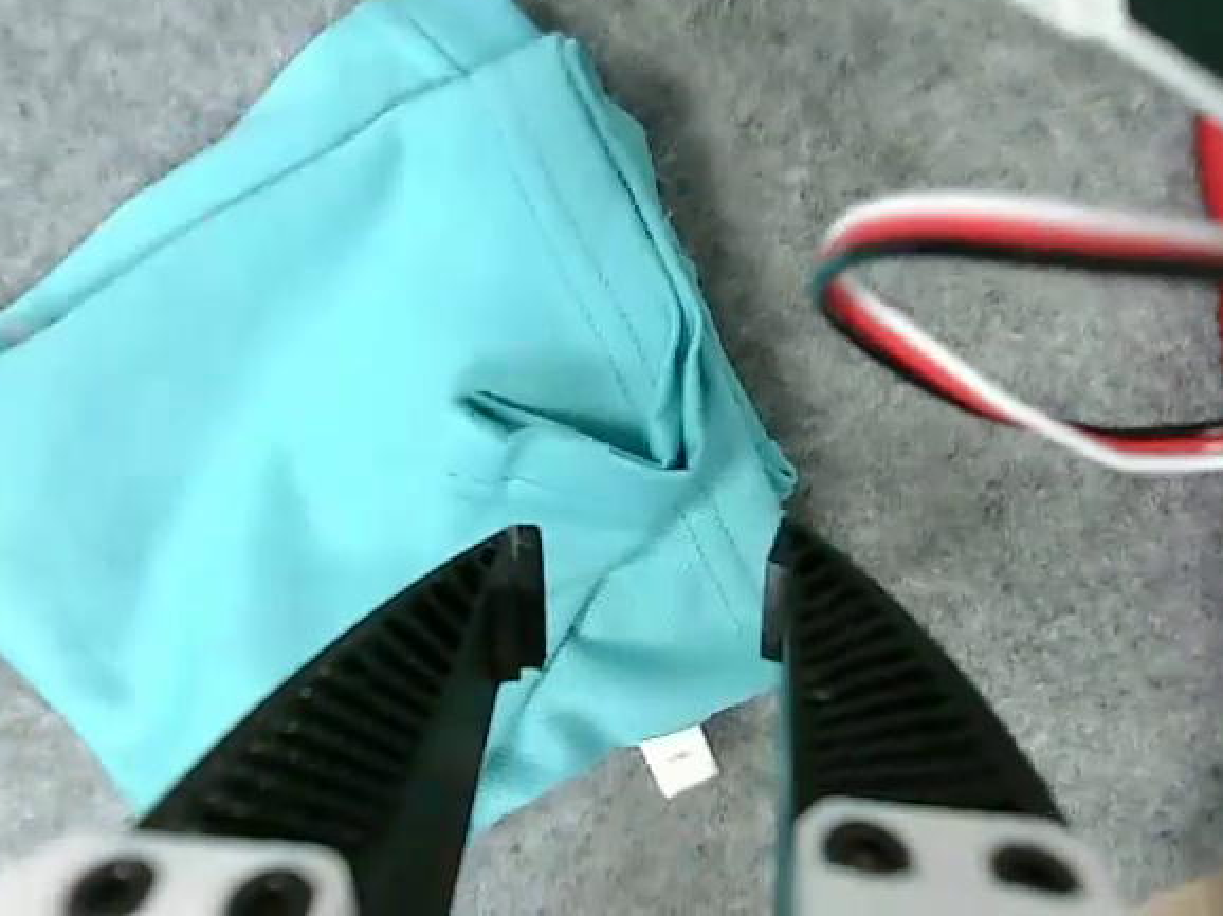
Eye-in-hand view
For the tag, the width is 1.5 cm.
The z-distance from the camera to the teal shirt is 21.0 cm.
